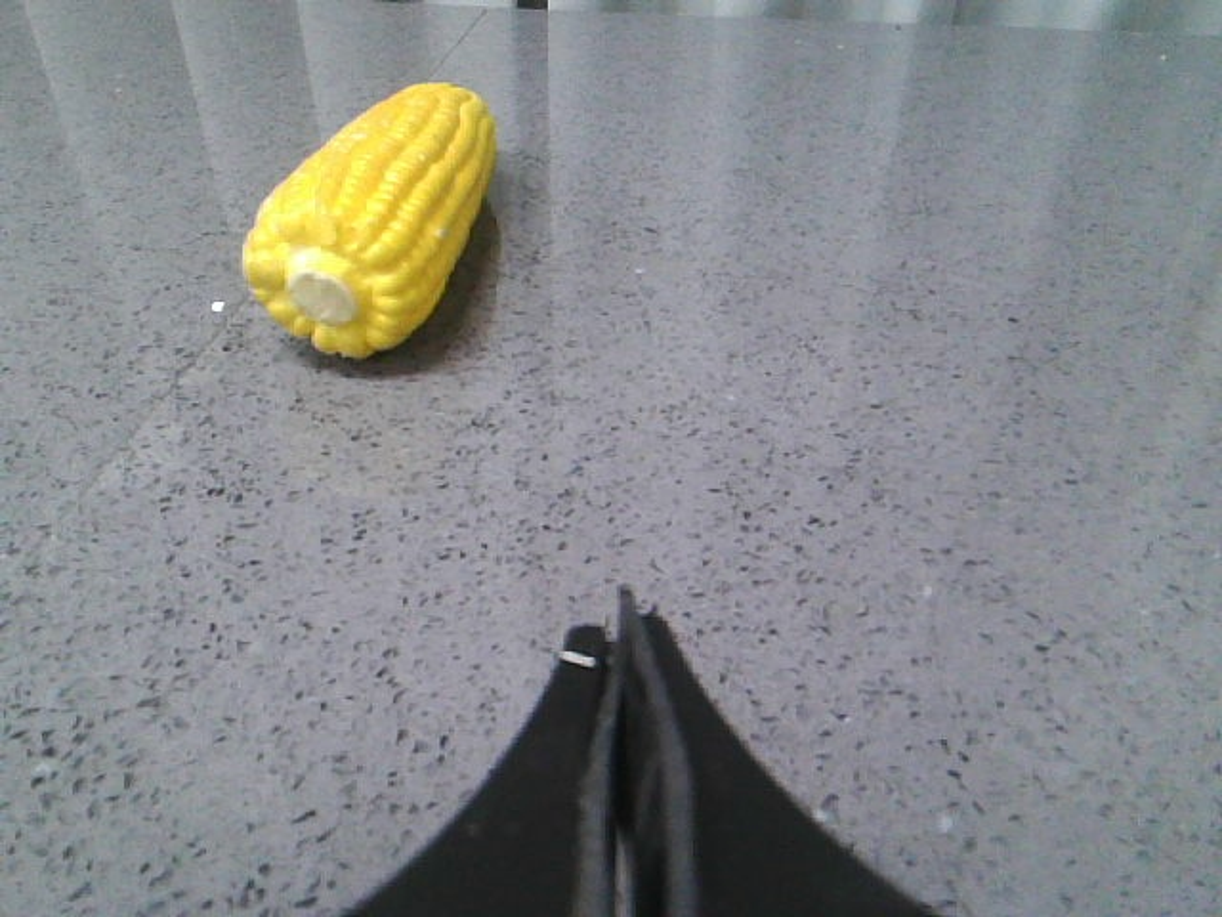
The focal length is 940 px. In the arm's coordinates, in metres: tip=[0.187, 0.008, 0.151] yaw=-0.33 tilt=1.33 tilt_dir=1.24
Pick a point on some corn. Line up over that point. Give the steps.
Corn: pixel (373, 220)
Going straight down, the gripper lands at: (633, 896)
Offset right in the image ≈ -0.062 m
Offset up in the image ≈ 0.150 m
Image right, in the arm's axes = (cos(yaw), sin(yaw)) = (cos(-0.33), sin(-0.33)) = (0.946, -0.324)
Image up, in the arm's axes = (-sin(yaw), cos(yaw)) = (0.324, 0.946)
Move = offset right × image right + offset up × image up = -0.062 × (0.946, -0.324) + 0.150 × (0.324, 0.946) = (-0.010, 0.162) m
Goal = tip + move = (0.187, 0.008) + (-0.010, 0.162) = (0.177, 0.170) m
Length of the move = √((-0.010)² + 0.162²) = 0.162 m
Lined up already (within 0.02 m)? 0.162 ≥ 0.02, so no
